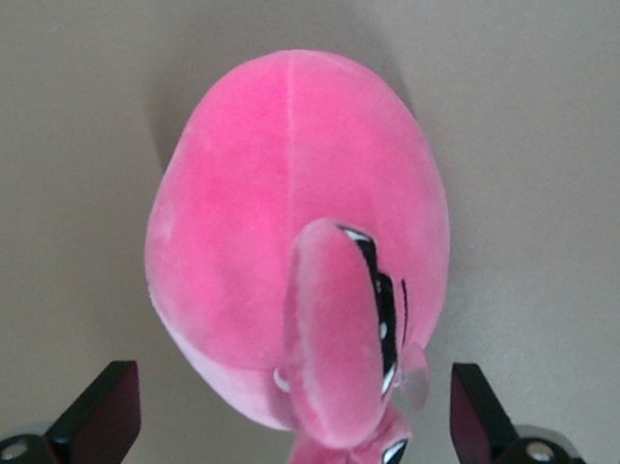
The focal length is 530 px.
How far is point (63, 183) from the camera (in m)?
0.34
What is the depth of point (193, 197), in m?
0.21
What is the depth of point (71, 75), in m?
0.31
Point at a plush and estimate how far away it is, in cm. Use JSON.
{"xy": [272, 156], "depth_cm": 19.5}
